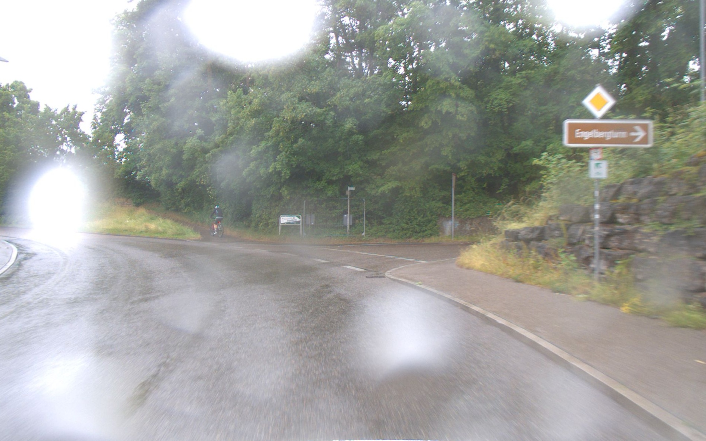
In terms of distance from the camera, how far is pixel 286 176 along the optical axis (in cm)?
3068

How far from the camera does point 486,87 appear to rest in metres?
31.1

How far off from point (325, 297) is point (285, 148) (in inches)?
767

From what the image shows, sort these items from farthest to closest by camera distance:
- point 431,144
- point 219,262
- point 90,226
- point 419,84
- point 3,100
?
1. point 3,100
2. point 90,226
3. point 419,84
4. point 431,144
5. point 219,262

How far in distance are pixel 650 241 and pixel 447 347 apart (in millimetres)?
4841

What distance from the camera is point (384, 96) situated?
29.2 m

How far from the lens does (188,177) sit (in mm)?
42126

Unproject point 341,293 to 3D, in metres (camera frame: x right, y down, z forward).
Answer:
(-0.24, 1.39, 12.06)

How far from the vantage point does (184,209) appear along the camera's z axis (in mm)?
45547

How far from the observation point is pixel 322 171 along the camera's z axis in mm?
31185

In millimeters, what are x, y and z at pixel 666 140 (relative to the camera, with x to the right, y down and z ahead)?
(6214, -1513, 11906)

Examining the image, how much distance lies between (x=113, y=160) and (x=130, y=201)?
4.70 meters

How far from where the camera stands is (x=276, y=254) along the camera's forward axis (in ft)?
71.9

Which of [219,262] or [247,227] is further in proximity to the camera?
[247,227]

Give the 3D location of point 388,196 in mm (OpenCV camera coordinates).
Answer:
(1734, -1129, 29702)

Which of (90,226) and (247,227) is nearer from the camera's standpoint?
(247,227)

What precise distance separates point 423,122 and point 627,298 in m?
18.8

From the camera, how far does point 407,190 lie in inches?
1135

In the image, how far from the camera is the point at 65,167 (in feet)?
185

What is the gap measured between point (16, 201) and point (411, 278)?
50.5m

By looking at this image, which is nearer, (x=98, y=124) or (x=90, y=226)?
(x=90, y=226)

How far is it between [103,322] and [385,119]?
2539 cm

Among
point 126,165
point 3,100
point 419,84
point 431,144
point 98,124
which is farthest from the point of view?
point 98,124
